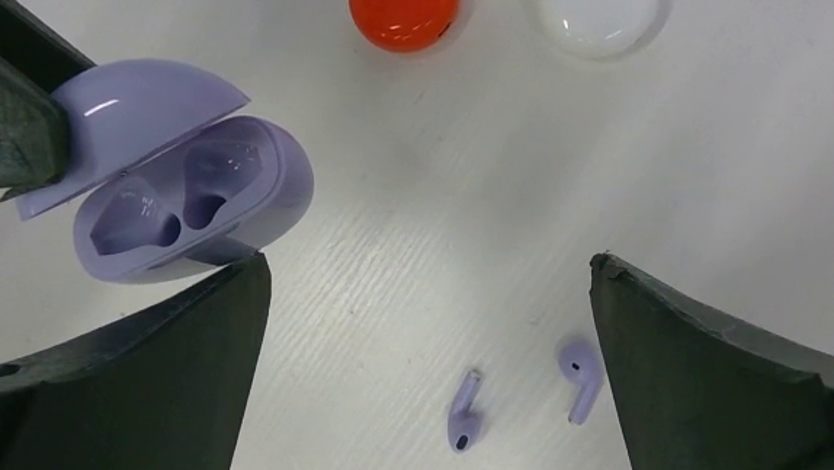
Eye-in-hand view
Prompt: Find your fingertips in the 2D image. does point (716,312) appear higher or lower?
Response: lower

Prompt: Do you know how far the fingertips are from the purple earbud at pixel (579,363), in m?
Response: about 0.106 meters

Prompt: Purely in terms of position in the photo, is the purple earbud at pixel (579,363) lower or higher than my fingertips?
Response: lower

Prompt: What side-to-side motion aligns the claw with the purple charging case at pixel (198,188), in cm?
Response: left by 4.6 centimeters

